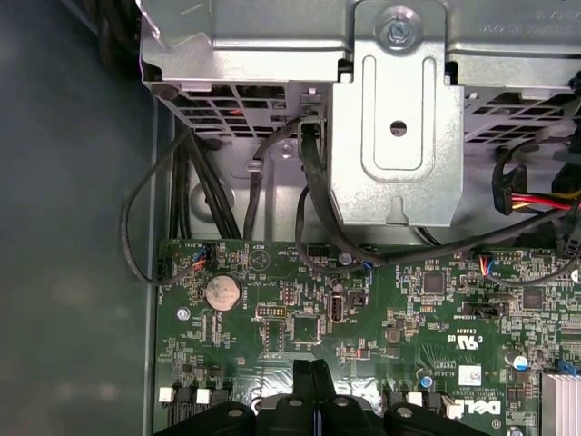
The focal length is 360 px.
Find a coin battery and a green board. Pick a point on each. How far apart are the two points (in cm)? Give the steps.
Coin battery: at (222, 291), depth ~ 20.6 cm
Green board: at (408, 318), depth ~ 20.9 cm
Gap across the image ~ 10.9 cm
Depth gap = 20.9 - 20.6 = 0.3 cm
Straight-line distance = sqrt(gap across the image**2 + depth gap**2) = sqrt(10.9**2 + 0.3**2) = 10.9 cm
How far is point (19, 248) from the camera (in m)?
0.11
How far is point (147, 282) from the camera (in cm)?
18.5
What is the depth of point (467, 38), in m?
0.13
